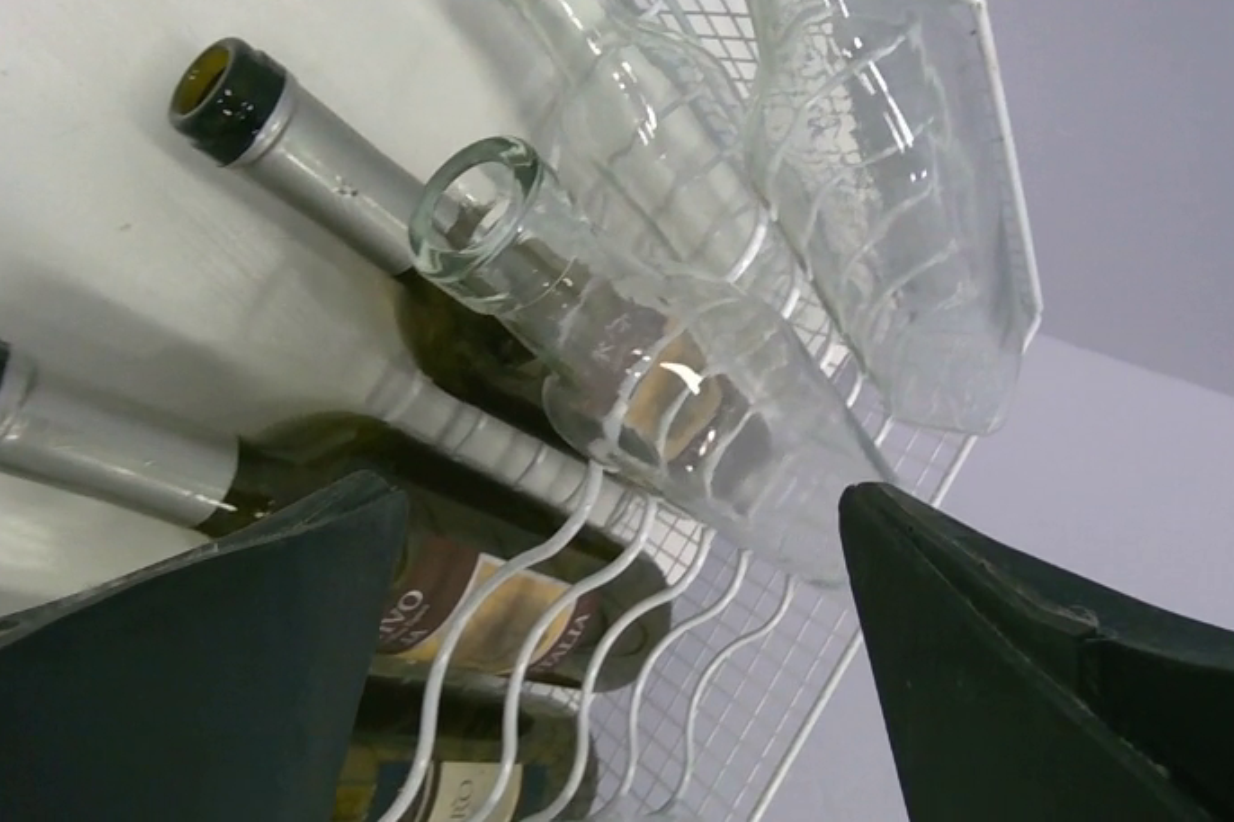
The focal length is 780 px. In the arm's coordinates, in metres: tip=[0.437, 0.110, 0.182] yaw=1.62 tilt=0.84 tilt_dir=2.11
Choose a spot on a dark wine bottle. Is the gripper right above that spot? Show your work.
Dark wine bottle: at (382, 749)
Spot straight below the gripper: (266, 263)
Error right in the picture ≈ -0.021 m (measured parallel to the ground, though from here the point appears right of the landing spot)
Error up in the picture ≈ -0.161 m
Picture right, in the arm's axes = (cos(yaw), sin(yaw)) = (cos(1.62), sin(1.62)) = (-0.049, 0.999)
Picture up, in the arm's axes = (-sin(yaw), cos(yaw)) = (-0.999, -0.049)
Move = error right × picture right + error up × picture up = -0.021 × (-0.049, 0.999) + (-0.161) × (-0.999, -0.049) = (0.162, -0.013) m
Target = tip + move = (0.437, 0.110) + (0.162, -0.013) = (0.599, 0.097) m
Length of the move = √(0.162² + (-0.013)²) = 0.163 m
Lined up (within 0.02 m)? 0.163 ≥ 0.02, so no
